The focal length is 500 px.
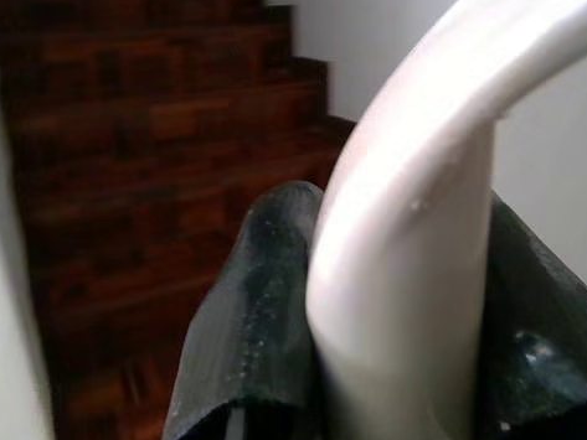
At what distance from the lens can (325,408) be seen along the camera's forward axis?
63 mm

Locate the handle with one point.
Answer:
(432, 220)

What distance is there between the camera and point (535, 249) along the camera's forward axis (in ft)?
0.22

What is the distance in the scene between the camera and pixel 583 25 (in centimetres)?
5.7

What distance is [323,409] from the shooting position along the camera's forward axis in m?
0.06

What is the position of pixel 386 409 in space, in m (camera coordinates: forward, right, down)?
(0.060, 0.011, 0.022)

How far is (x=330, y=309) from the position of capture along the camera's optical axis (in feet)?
0.19

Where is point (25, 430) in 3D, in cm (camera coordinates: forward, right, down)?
(74.3, -38.1, 29.9)

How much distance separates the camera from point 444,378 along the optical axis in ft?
0.19

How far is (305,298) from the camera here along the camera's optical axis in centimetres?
6.2

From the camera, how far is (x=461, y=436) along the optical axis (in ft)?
0.20
